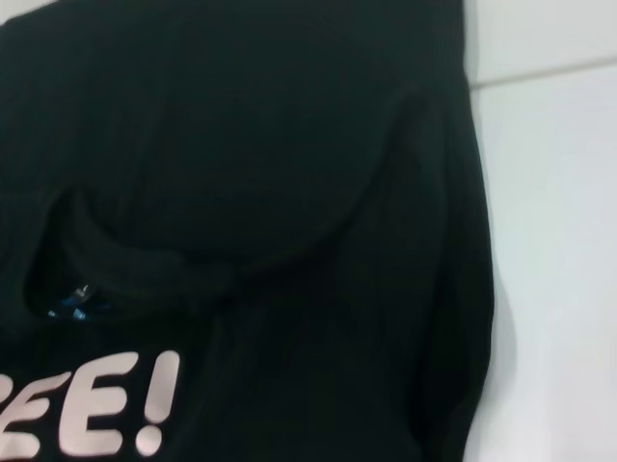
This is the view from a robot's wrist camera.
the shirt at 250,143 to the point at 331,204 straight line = 7.8 cm
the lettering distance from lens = 31.0 cm
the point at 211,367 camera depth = 30.5 cm
